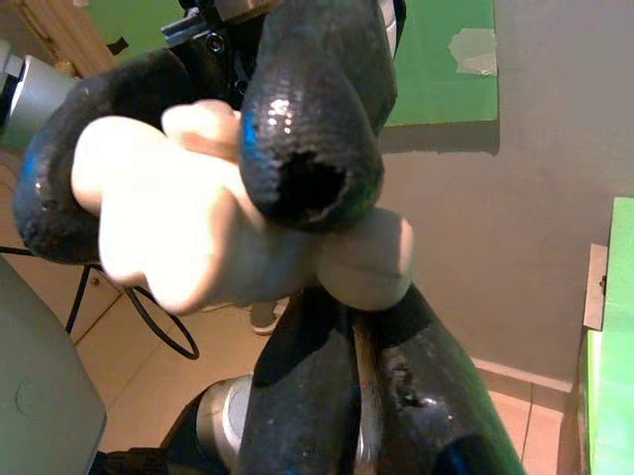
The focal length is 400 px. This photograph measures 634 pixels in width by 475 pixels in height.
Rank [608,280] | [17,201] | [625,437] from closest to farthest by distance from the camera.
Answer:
1. [17,201]
2. [625,437]
3. [608,280]

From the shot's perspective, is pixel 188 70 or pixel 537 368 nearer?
pixel 188 70

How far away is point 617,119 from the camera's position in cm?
40.3

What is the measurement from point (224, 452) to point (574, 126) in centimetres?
47.8

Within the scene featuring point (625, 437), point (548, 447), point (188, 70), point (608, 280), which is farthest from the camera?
point (548, 447)

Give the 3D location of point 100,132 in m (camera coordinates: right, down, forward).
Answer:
(-0.034, -0.016, 0.063)

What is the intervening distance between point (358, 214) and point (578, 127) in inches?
18.88

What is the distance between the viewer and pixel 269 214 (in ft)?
0.174

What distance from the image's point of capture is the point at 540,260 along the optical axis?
1.925 ft

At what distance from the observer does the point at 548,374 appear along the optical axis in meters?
0.801

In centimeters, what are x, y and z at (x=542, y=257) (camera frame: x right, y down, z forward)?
(33.1, 3.6, 58.0)

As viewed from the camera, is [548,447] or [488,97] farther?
[548,447]

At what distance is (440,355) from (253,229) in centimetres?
3.4

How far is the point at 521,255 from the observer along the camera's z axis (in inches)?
23.63

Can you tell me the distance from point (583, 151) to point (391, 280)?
19.33 inches

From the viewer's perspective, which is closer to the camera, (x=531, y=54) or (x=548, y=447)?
(x=531, y=54)

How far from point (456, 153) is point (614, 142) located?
169mm

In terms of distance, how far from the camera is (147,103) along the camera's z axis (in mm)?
87

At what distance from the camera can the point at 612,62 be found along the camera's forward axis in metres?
0.372

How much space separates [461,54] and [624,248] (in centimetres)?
26.4

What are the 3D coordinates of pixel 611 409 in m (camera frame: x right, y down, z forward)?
(0.241, 0.143, 0.323)

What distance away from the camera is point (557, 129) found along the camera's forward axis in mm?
439

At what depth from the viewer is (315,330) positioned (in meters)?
0.067
